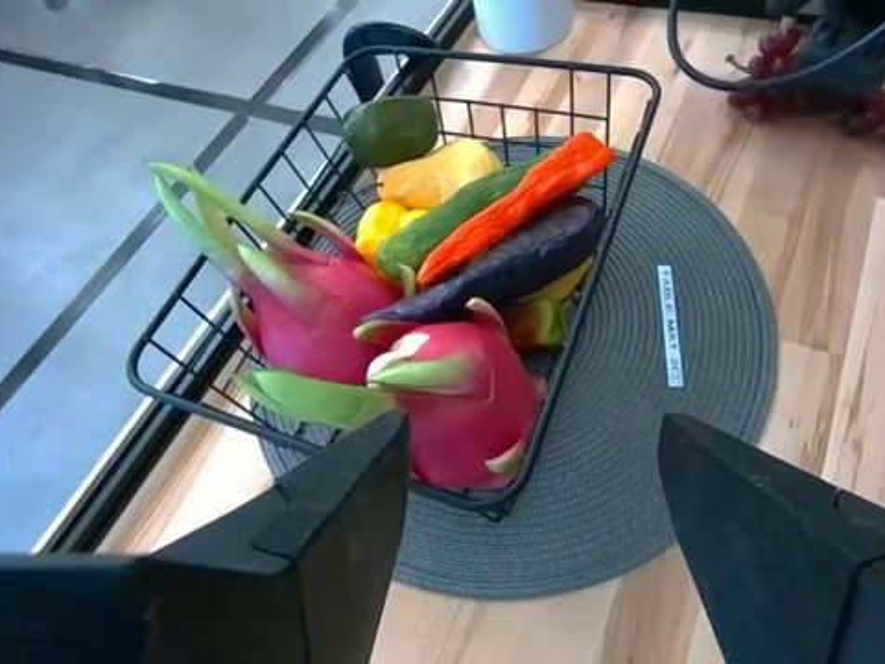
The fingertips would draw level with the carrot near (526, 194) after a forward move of 264 mm.
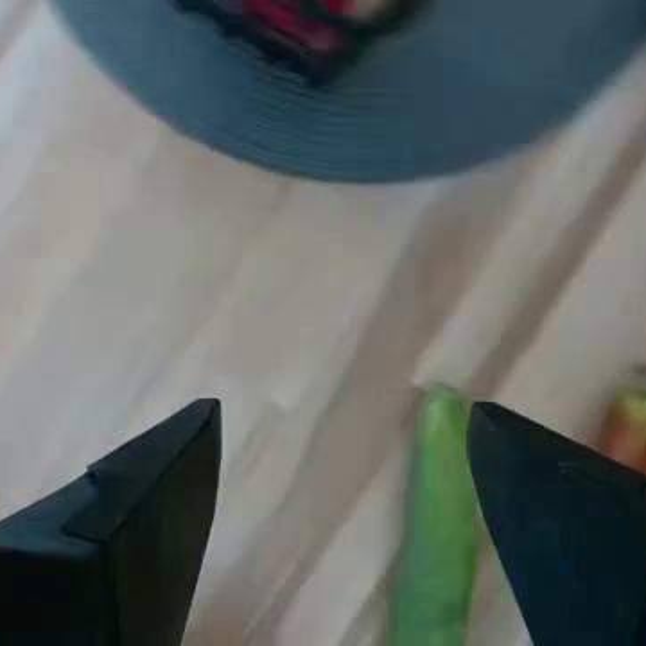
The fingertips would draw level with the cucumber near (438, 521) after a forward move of 132 mm.
